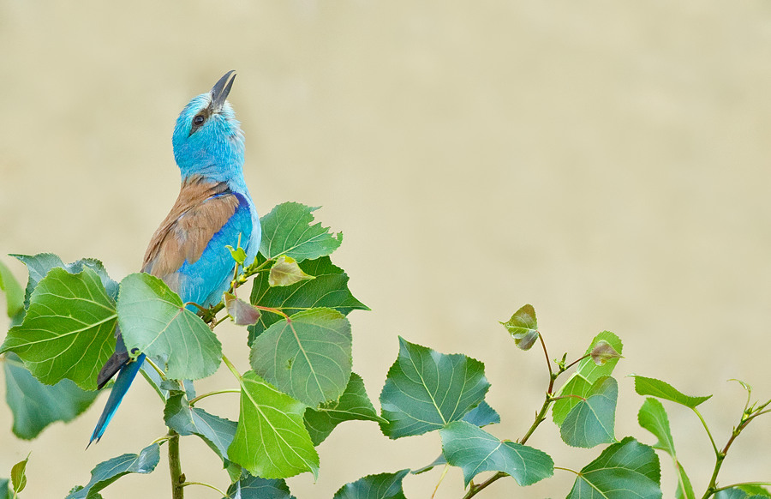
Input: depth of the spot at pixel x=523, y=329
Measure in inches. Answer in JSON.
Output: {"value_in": 25.1}
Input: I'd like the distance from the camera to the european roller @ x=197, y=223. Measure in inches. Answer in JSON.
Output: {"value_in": 34.7}
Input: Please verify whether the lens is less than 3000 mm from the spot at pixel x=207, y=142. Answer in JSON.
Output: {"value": true}
